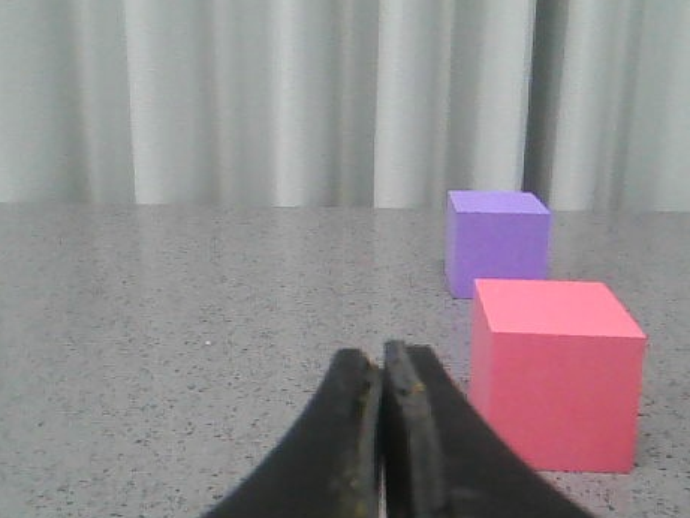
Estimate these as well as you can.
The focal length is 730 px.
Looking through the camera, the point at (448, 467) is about 0.08m away.
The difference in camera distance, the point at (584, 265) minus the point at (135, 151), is -0.15m.
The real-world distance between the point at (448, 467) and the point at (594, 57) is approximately 0.67m.
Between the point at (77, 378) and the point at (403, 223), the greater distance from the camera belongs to the point at (403, 223).
